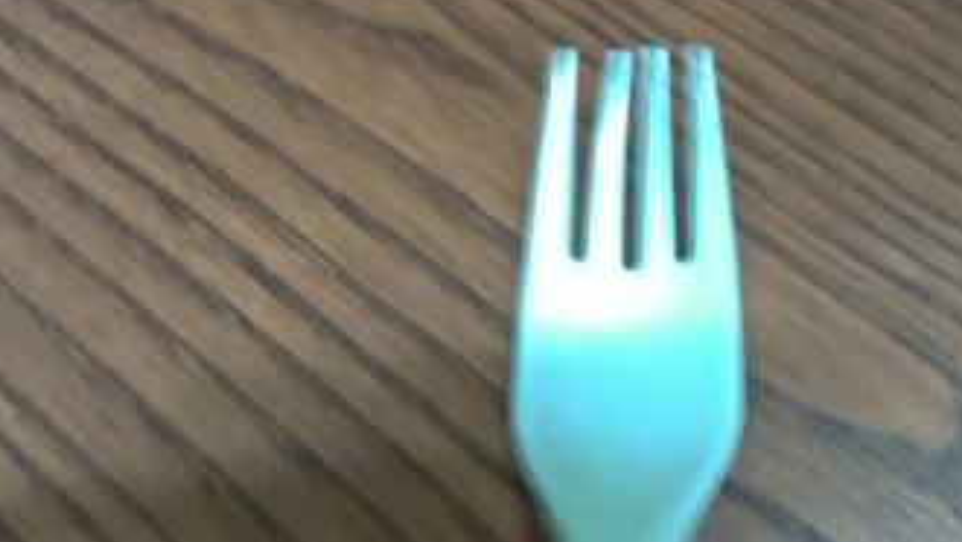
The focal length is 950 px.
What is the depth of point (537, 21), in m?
0.13
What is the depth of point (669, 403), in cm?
10.8
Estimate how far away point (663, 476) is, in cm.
10.5
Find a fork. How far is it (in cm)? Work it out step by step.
Pixel: (631, 316)
Edges: (529, 480), (721, 480)
Size in pixels = 721 − 529 = 192 px
True size ≈ 2.2 cm
Depth = focal length × true size / size in pixels = 950 × 2.2 / 192 = 10.9 cm
